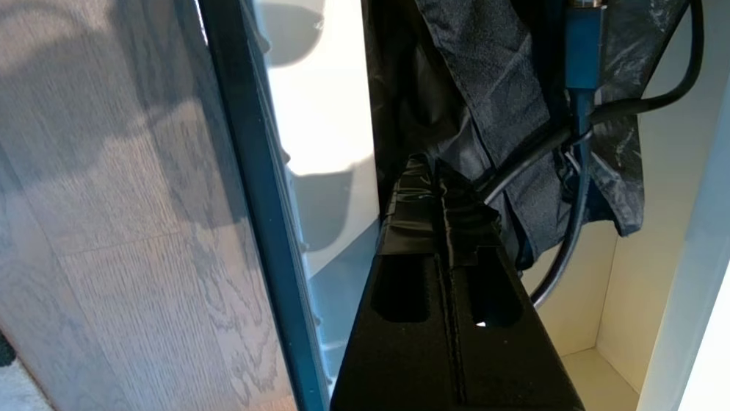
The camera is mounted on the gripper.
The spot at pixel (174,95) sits 49.1 centimetres from the camera.
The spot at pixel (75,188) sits 49.7 centimetres from the camera.
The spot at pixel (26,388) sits 57.6 centimetres from the camera.
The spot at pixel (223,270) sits 58.7 centimetres from the camera.
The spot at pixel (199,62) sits 48.5 centimetres from the camera.
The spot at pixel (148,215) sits 53.1 centimetres from the camera.
